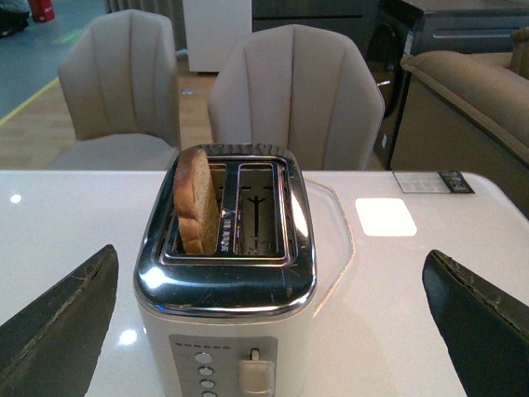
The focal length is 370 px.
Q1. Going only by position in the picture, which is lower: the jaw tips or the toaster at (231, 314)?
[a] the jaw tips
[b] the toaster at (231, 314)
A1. [b] the toaster at (231, 314)

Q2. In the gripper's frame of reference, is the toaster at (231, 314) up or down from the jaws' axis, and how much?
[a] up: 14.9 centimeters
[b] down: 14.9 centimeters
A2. [b] down: 14.9 centimeters

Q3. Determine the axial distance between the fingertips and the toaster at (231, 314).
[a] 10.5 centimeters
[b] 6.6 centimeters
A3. [a] 10.5 centimeters

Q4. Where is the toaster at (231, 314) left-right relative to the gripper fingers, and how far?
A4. Left: 1.4 centimeters

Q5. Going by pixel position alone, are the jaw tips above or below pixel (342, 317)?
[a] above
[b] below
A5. [a] above

